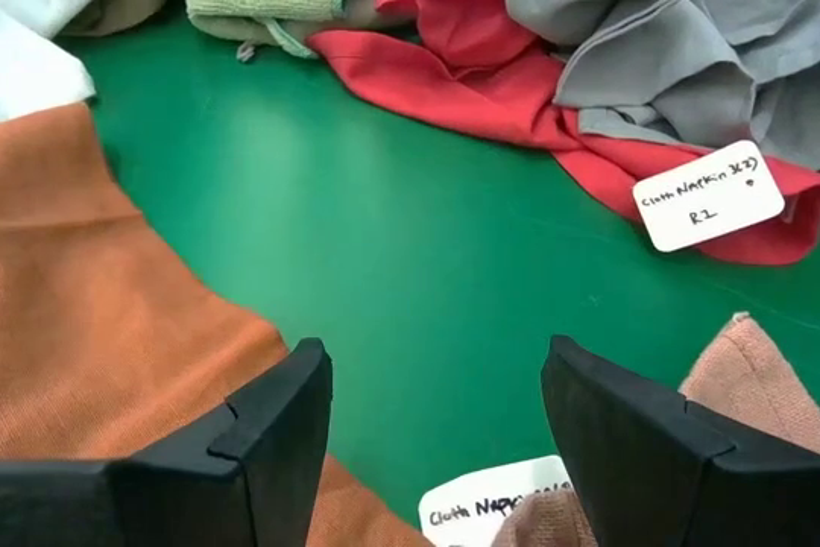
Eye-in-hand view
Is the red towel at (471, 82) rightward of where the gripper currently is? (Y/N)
Y
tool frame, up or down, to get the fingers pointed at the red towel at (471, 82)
up
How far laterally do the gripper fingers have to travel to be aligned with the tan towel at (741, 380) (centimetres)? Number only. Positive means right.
+12.1
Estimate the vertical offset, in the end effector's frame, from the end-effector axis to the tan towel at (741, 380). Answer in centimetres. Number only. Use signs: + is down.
+4.2
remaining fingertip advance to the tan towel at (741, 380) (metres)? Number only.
0.062
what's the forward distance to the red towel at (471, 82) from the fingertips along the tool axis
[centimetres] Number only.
20.4
